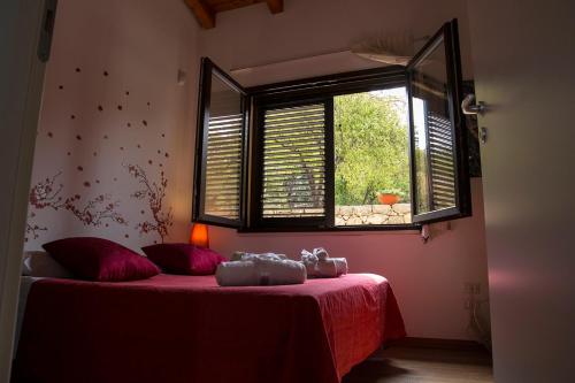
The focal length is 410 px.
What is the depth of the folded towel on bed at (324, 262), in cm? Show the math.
Endpoints: (300, 260), (347, 260)
Physical span ≈ 25.3 cm
Span in the image = 347 - 300 = 47 px
Distance from the camera = focal length · physical span / span in the image = 410 · 25.3 / 47 = 220.7 cm
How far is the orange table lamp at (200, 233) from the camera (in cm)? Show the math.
Endpoints: (198, 223), (199, 246)
Physical span ≈ 20.8 cm
Span in the image = √((199 - 198)² + (246 - 223)²) = 23 px
Distance from the camera = focal length · physical span / span in the image = 410 · 20.8 / 23 = 370.8 cm
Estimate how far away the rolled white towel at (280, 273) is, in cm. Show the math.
Endpoints: (256, 271), (306, 271)
Physical span ≈ 20.5 cm
Span in the image = 306 - 256 = 50 px
Distance from the camera = focal length · physical span / span in the image = 410 · 20.5 / 50 = 168.1 cm
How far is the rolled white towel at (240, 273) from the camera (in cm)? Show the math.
Endpoints: (215, 275), (258, 274)
Physical span ≈ 17.8 cm
Span in the image = √((258 - 215)² + (275 - 274)²) = 43 px
Distance from the camera = focal length · physical span / span in the image = 410 · 17.8 / 43 = 169.7 cm
